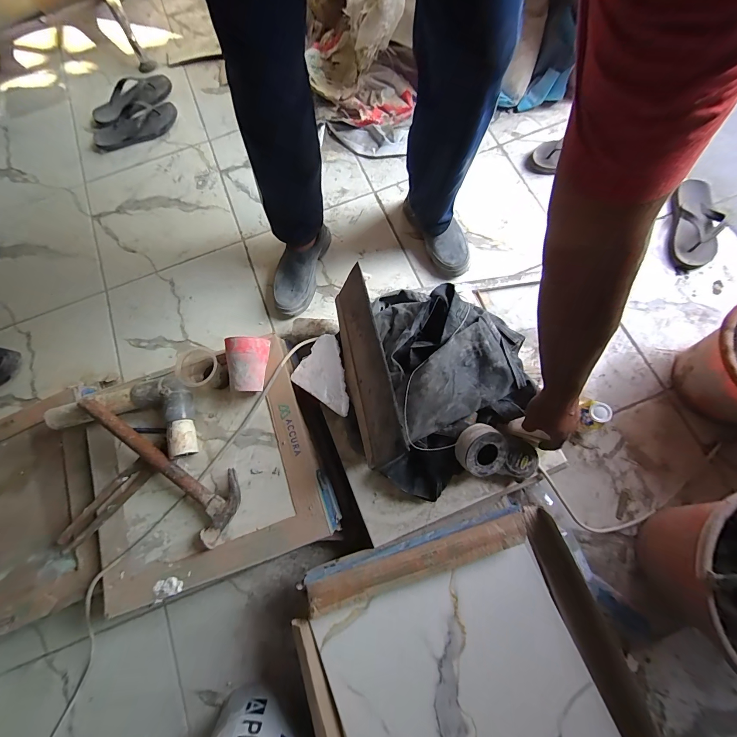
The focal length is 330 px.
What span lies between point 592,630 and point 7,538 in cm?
107.1

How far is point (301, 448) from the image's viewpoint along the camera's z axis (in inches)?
24.22

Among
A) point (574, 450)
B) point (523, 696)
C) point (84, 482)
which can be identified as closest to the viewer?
point (523, 696)

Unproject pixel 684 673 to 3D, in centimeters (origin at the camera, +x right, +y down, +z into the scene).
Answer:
(56.4, 54.3, 58.5)

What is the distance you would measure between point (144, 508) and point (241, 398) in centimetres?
26.0

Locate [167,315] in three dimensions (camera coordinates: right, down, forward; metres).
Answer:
(-0.539, -0.142, 0.880)

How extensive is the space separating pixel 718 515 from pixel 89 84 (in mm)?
2043

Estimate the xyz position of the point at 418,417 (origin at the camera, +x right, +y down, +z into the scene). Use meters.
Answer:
(0.085, 0.083, 0.555)

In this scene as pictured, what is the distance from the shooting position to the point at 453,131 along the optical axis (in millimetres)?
512

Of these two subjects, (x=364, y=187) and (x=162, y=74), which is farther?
(x=162, y=74)

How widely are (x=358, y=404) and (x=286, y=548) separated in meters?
0.274

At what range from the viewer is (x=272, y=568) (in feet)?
2.314

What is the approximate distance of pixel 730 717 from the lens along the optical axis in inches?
22.12

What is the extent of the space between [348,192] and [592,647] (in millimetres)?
1135

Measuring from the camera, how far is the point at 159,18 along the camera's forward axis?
1.219m

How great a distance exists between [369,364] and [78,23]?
1780 millimetres

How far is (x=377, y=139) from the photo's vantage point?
0.999 meters

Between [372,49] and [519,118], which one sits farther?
[519,118]

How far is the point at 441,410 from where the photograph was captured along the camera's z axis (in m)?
0.577

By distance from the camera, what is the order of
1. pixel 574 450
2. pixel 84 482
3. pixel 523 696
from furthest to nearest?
pixel 574 450
pixel 84 482
pixel 523 696

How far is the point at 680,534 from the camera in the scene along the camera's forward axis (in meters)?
0.582

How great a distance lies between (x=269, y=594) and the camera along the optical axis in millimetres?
686
